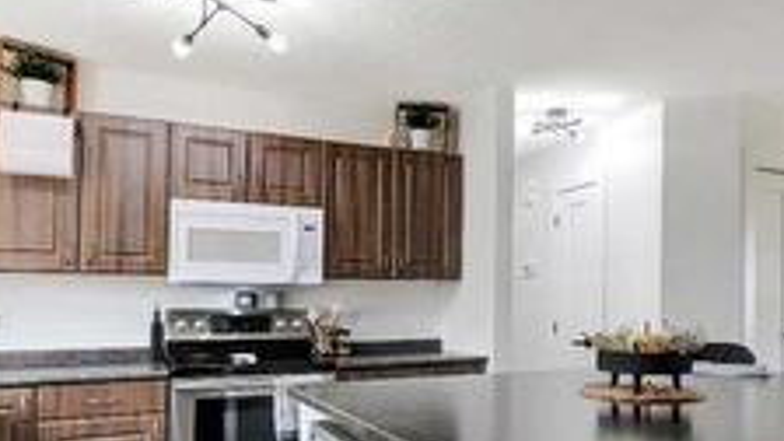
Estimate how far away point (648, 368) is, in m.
1.856
